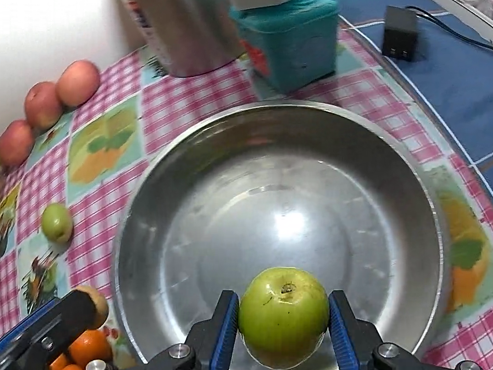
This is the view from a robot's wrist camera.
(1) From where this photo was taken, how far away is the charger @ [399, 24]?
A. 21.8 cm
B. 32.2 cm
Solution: A
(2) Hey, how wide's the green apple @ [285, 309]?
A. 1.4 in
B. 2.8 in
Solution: A
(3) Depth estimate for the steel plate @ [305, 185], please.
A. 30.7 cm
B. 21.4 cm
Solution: B
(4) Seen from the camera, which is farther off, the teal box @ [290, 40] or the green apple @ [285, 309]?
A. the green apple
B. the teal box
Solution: B
